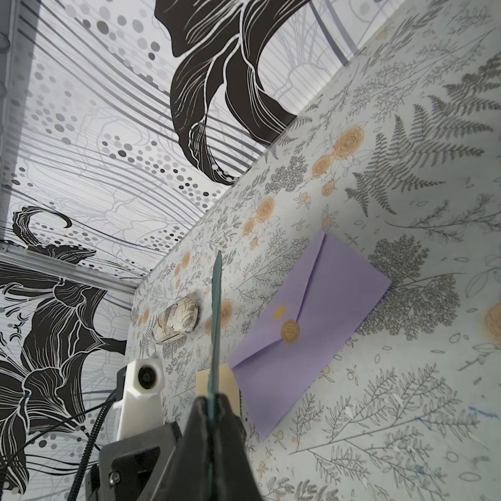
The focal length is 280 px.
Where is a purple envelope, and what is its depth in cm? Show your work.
Pixel: (332, 289)
Edges: (243, 402), (358, 253)
Apparent span = √((358 - 243)² + (402 - 253)²) = 188 px
Actual span ≈ 22.3 cm
Depth = focal length · actual span / apparent span = 280 · 22.3 / 188 = 33.2 cm
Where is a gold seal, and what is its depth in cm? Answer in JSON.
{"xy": [290, 329], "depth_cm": 33.7}
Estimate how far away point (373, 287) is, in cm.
26.9
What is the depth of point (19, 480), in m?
0.621
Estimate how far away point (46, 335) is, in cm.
77.1
